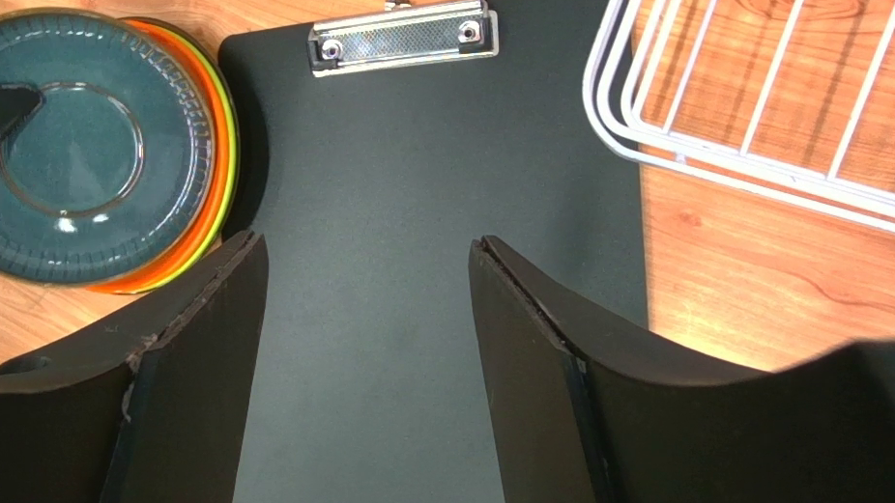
Distance from the fingertips to the teal plate at column 80, row 164: 8.4 in.
